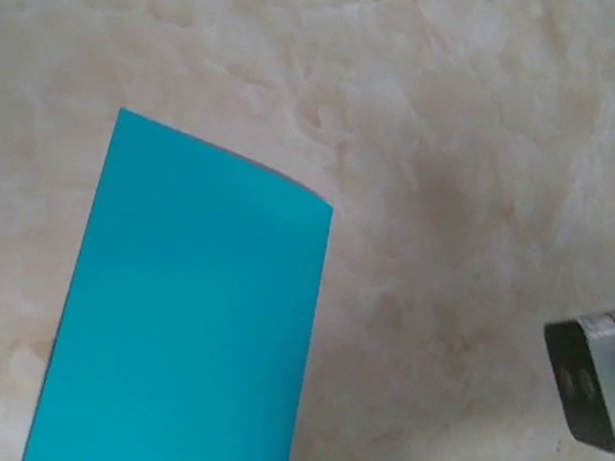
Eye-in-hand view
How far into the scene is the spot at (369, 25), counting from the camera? Relative to the camera, the spot at (369, 25) sits at a depth of 300 mm.
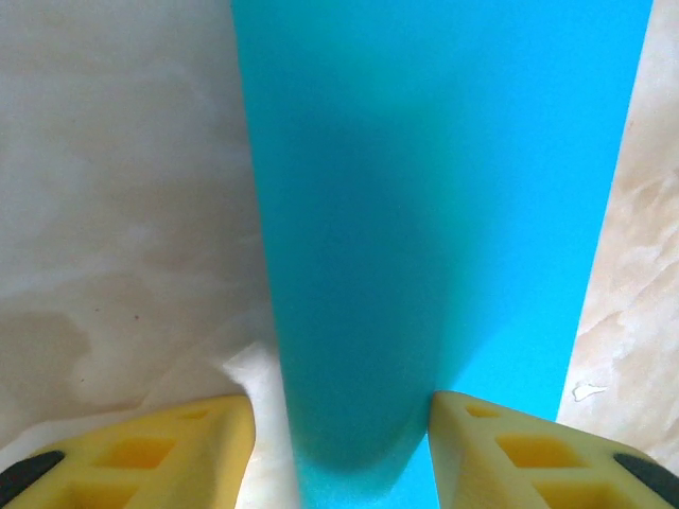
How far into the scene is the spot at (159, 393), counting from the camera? Relative to the camera, the spot at (159, 393) sits at a depth of 81 mm.
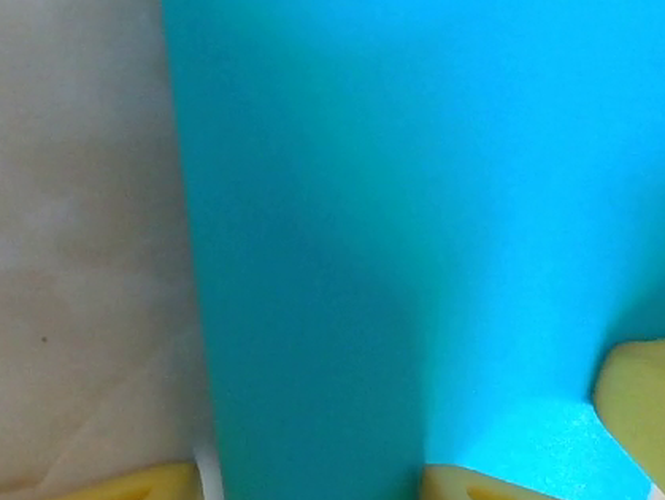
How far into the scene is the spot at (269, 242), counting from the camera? Relative to the camera, the spot at (269, 242) sits at a depth of 76 mm.
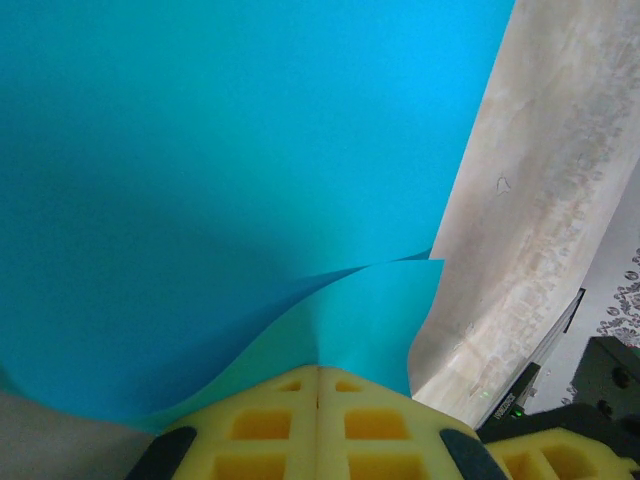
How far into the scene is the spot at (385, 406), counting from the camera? Relative to the camera, the spot at (385, 406) sits at a depth of 72 mm.
